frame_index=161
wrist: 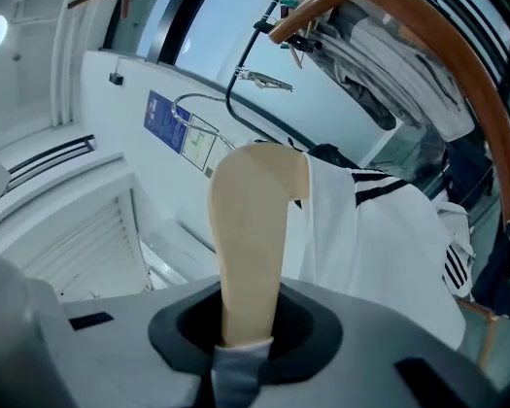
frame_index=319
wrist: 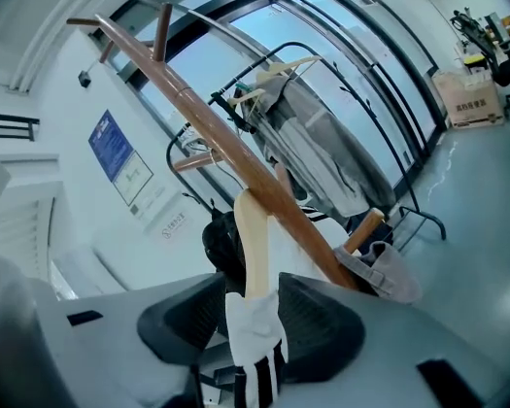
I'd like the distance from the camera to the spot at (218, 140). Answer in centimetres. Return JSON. {"value_cm": 15.2}
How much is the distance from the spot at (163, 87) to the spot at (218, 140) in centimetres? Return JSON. {"value_cm": 11.0}
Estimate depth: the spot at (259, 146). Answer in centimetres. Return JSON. {"value_cm": 82.5}
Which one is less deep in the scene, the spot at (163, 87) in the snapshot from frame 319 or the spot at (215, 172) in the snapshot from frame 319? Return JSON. {"value": "spot at (163, 87) in the snapshot from frame 319"}
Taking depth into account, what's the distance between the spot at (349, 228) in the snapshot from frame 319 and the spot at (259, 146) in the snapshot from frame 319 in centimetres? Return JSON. {"value_cm": 102.1}
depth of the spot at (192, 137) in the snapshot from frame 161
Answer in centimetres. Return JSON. {"value_cm": 80.1}
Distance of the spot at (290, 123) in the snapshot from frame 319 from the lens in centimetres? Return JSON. {"value_cm": 59.1}
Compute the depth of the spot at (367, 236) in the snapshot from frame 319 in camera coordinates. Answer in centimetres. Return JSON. {"value_cm": 15.2}
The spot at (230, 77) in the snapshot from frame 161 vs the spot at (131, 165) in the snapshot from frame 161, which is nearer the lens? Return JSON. {"value": "spot at (230, 77) in the snapshot from frame 161"}
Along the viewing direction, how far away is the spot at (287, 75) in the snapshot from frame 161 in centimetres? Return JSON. {"value_cm": 71.0}
